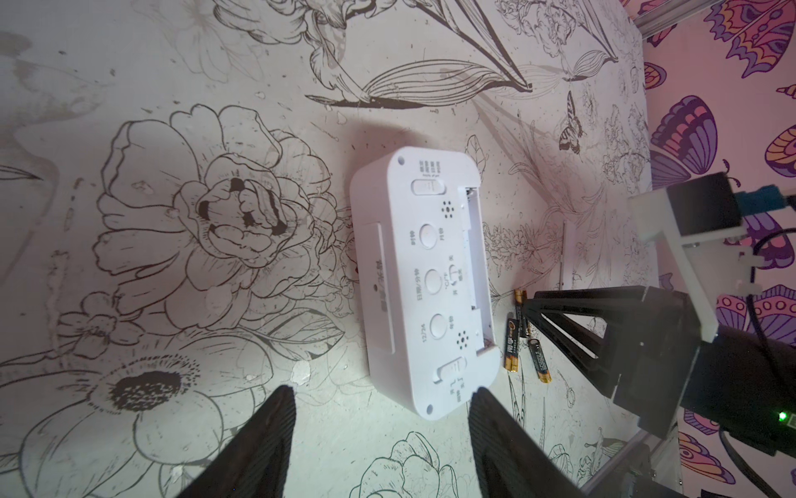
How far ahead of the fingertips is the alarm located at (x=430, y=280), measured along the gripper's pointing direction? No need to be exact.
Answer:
6 cm
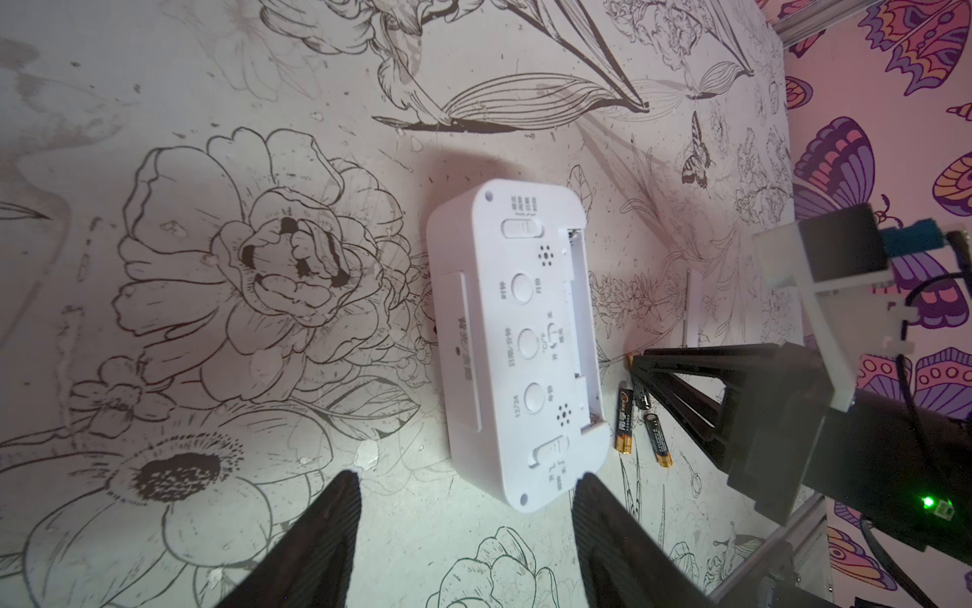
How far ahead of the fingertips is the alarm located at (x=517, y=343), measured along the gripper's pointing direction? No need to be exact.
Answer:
6 cm
